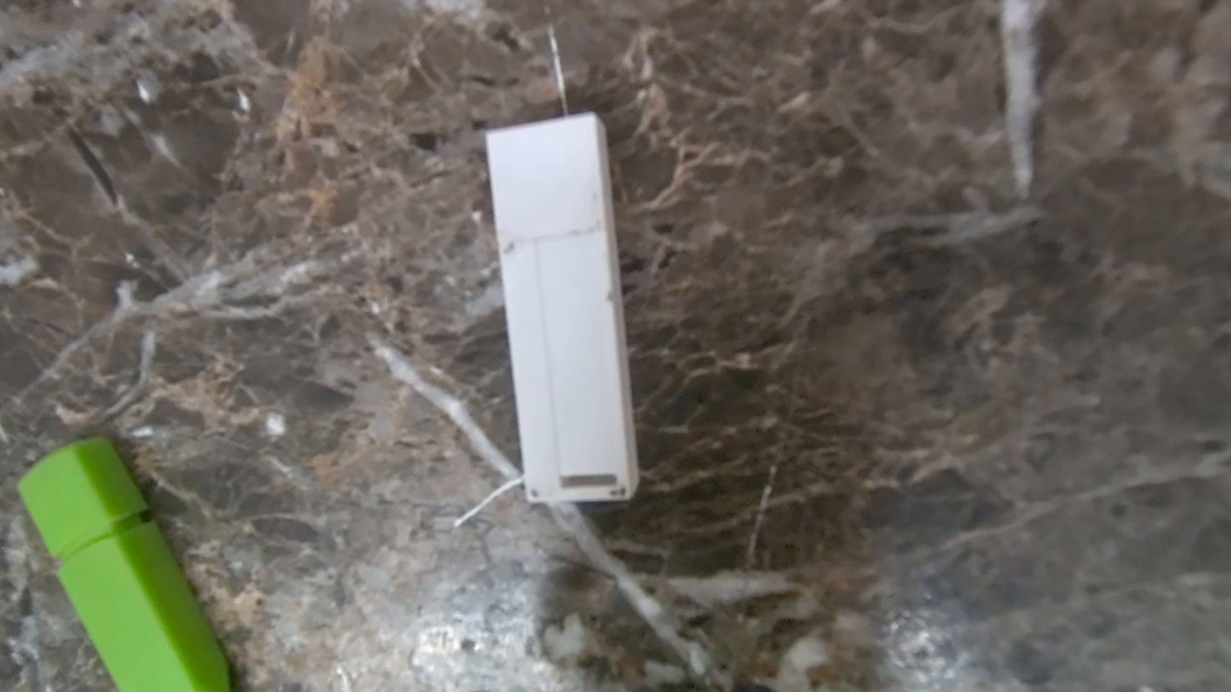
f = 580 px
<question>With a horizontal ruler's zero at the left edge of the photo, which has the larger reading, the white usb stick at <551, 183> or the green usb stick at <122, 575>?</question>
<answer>The white usb stick</answer>
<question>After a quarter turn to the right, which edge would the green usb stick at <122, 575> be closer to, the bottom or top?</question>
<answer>Top</answer>
